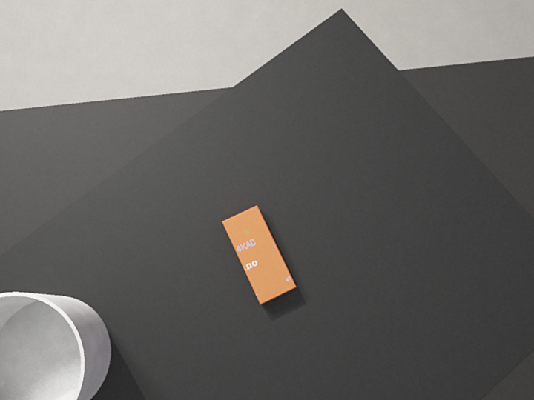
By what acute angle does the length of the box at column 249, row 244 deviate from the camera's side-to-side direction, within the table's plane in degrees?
65°
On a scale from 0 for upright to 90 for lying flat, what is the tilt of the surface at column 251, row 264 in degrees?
90°
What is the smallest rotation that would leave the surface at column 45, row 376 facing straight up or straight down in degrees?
0°
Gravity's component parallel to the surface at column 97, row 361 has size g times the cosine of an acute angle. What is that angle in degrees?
3°
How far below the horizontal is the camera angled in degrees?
79°
